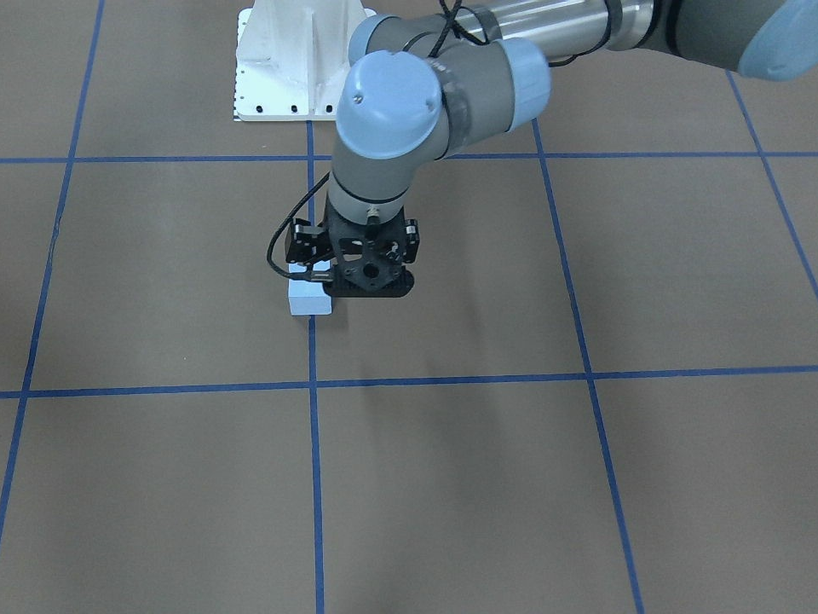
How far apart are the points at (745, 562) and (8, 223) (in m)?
1.16
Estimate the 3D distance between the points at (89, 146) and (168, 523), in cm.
62.7
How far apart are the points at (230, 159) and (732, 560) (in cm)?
93.4
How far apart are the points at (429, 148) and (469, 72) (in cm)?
6.8
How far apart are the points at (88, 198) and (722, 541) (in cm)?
104.1
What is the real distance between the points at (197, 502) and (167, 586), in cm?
10.1
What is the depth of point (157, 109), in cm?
102.1
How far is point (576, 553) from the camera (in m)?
0.75
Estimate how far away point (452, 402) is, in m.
0.84
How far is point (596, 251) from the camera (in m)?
0.95
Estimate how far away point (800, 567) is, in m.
0.76
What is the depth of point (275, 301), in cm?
88.5
